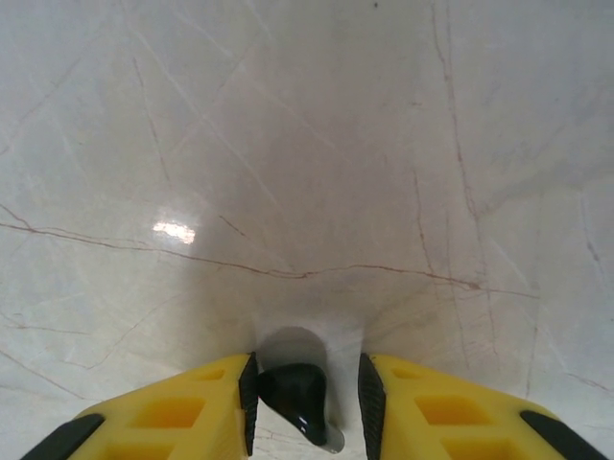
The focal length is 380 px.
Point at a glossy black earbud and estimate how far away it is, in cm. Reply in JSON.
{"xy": [295, 395], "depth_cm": 8.7}
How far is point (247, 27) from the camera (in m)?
0.062
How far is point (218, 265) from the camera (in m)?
0.082
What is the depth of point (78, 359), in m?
0.097
